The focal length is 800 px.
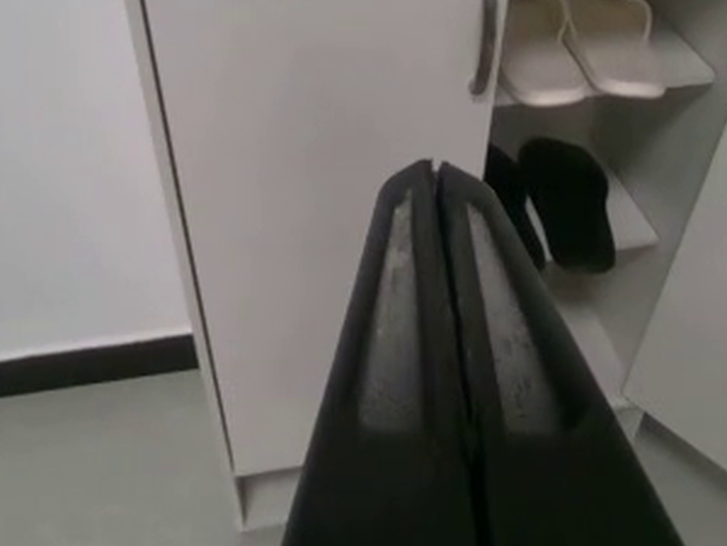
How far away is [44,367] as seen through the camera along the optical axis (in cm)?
123.2

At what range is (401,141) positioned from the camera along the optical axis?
2.238 feet

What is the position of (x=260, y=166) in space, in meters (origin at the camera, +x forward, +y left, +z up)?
(0.666, 0.087, 0.091)

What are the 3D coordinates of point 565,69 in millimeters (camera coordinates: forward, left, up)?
(775, -201, 203)

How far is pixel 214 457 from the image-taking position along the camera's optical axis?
1.215 metres

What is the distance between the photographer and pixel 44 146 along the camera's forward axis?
96.9 cm

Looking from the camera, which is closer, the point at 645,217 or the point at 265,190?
the point at 265,190

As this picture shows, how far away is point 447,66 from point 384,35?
0.064 meters

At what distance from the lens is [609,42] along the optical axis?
81.0 cm

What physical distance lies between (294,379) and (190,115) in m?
0.379

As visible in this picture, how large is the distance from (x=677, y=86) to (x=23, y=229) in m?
0.827

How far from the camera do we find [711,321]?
3.004 feet

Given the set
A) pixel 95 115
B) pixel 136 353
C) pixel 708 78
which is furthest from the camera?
pixel 136 353

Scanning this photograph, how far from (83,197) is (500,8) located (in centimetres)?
64.9

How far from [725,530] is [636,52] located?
2.457 ft

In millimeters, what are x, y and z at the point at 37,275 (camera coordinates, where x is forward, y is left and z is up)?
(1115, 456, -2)

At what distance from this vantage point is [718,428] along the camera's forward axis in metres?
0.990

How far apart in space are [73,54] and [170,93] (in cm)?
36.7

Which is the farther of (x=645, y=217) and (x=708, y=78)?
(x=645, y=217)

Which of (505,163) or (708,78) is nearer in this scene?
(708,78)

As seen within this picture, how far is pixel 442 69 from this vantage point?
25.10 inches

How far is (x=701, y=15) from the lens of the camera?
0.817 meters

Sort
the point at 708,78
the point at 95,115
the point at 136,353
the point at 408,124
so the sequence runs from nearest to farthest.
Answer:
the point at 408,124, the point at 708,78, the point at 95,115, the point at 136,353
